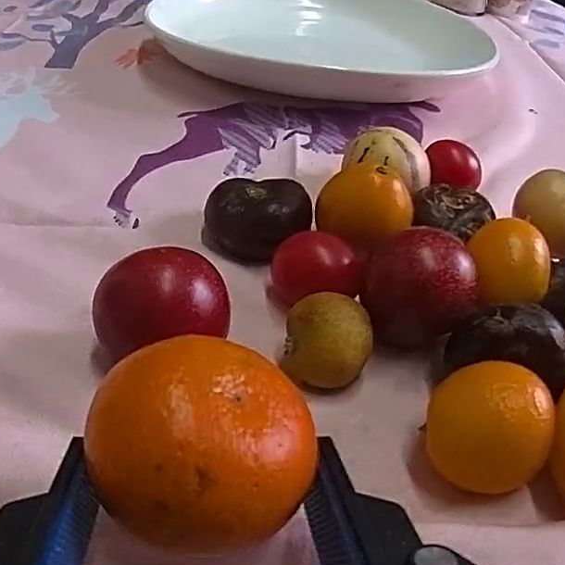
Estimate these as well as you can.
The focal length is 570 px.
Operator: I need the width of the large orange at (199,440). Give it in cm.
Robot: I'd put it at 4 centimeters.
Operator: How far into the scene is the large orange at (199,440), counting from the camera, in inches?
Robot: It's about 4 inches away.
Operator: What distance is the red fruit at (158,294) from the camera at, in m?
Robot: About 0.16 meters.
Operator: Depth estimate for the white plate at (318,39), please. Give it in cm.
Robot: Approximately 40 centimeters.
